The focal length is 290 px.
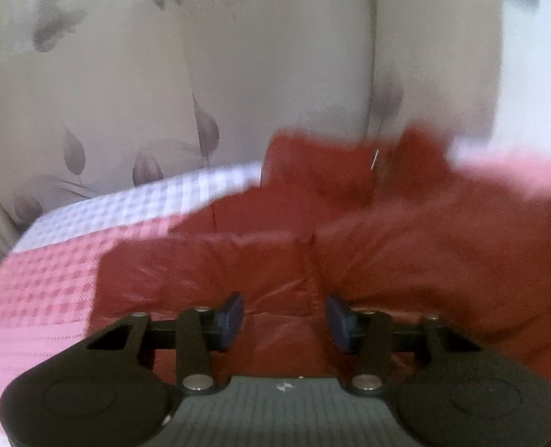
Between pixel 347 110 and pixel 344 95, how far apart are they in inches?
0.94

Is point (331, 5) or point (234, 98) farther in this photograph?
point (234, 98)

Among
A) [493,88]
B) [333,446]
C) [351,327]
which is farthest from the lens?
[493,88]

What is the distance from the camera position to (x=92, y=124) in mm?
373

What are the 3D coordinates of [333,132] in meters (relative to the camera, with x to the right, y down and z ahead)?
(0.083, -0.133, 0.404)

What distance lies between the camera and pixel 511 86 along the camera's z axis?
0.336m

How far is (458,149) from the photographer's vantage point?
39.7 cm

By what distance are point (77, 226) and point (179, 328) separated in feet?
1.314

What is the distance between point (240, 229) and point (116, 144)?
29.9cm

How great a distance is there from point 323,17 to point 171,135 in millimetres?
268

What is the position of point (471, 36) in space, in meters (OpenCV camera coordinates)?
(0.285, -0.280, 0.284)

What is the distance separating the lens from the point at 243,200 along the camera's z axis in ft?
0.913

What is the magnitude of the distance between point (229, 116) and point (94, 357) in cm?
36.2

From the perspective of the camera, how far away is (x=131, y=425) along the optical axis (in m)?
0.043

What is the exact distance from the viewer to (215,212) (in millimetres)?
268

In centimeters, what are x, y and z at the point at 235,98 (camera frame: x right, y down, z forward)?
(-5.3, -16.6, 35.8)

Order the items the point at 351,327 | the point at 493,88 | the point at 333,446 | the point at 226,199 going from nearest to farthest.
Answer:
the point at 333,446 → the point at 351,327 → the point at 226,199 → the point at 493,88

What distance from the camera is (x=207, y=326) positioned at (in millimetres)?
89

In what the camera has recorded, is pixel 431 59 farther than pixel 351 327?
Yes

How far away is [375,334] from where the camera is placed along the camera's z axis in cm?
8.0

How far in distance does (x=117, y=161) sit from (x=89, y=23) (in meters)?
0.234

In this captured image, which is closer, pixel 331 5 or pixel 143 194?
pixel 331 5

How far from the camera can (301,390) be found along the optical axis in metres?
0.058
